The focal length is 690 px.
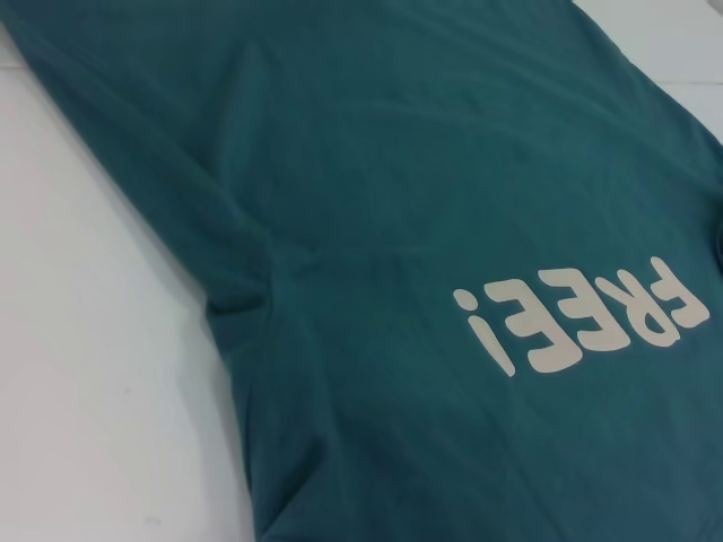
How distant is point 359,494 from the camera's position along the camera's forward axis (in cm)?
24.0

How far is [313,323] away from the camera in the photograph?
28.1cm

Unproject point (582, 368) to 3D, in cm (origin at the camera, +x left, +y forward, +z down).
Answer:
(-10.9, 33.0, 4.4)

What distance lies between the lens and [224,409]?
0.25m

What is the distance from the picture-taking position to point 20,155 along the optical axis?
0.30m

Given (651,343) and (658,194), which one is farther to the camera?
(658,194)

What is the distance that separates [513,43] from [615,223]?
20.1 centimetres

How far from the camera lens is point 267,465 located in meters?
0.24

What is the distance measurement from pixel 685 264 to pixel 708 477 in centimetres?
15.6

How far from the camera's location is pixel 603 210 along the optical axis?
435 millimetres

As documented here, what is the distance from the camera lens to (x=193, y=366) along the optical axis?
25.9 cm

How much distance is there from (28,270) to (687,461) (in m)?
0.29

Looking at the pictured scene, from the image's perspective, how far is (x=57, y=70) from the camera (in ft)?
1.10

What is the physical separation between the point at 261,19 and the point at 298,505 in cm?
31.5

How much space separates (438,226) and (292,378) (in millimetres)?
140

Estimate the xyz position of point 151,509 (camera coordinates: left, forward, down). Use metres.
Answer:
(0.064, 0.220, 0.074)

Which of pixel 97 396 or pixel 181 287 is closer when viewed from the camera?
pixel 97 396

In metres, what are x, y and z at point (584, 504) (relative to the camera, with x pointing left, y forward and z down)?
(-0.092, 0.277, 0.091)

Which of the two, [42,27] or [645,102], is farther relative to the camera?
[645,102]

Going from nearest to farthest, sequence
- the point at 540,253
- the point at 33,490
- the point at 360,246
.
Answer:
the point at 33,490
the point at 360,246
the point at 540,253

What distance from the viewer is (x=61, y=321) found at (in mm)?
252

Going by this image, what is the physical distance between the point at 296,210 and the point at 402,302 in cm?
6.7

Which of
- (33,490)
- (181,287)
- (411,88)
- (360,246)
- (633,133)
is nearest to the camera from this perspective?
(33,490)
